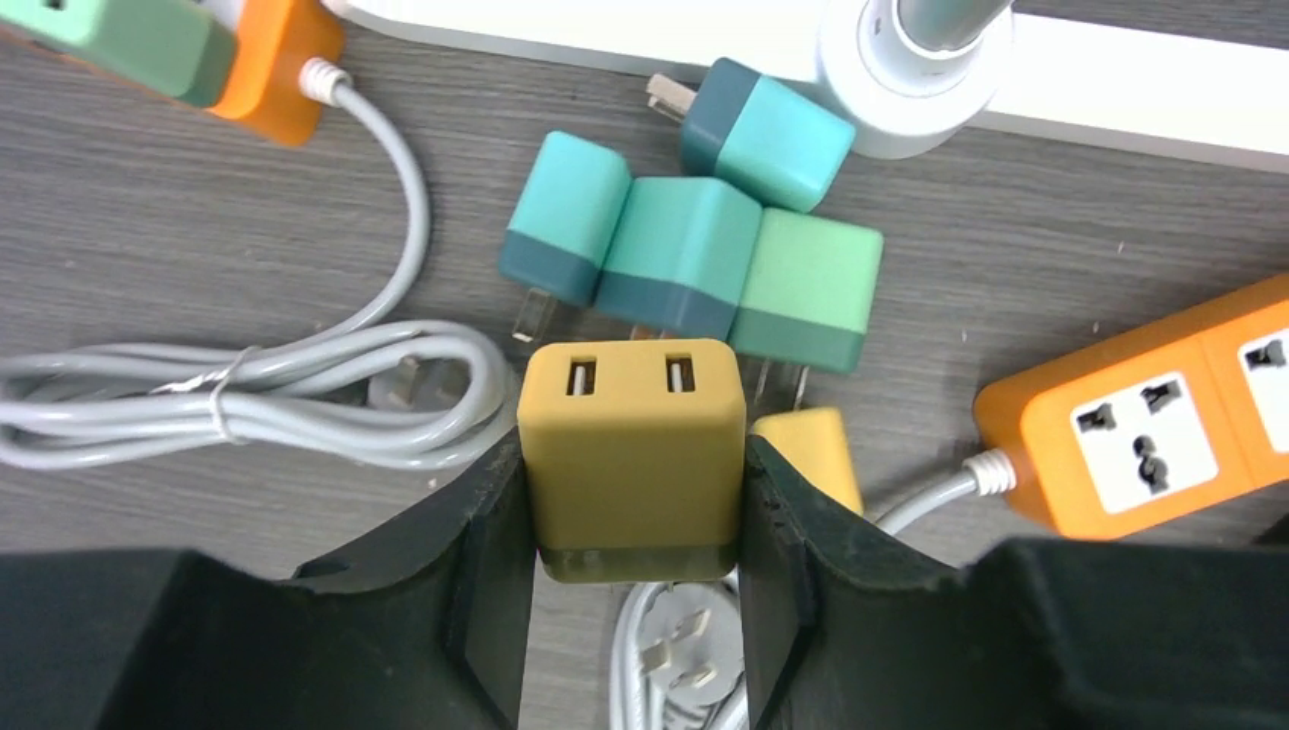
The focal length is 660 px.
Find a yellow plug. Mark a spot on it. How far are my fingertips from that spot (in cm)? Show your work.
Where the fingertips would meet: pixel (633, 448), depth: about 14.9 cm
Yellow plug: pixel (633, 409), depth: about 11.1 cm
Forward = object depth - fingertip depth = 11.1 - 14.9 = -3.8 cm
Right of the fingertips: about 0.1 cm
Down from the fingertips: about -1.1 cm
Total distance = sqrt(forward^2 + right^2 + down^2) = sqrt((-3.8)^2 + 0.1^2 + (-1.1)^2) = 4.0 cm
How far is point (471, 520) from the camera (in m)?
0.092
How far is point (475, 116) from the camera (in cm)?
22.9
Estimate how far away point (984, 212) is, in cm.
21.7
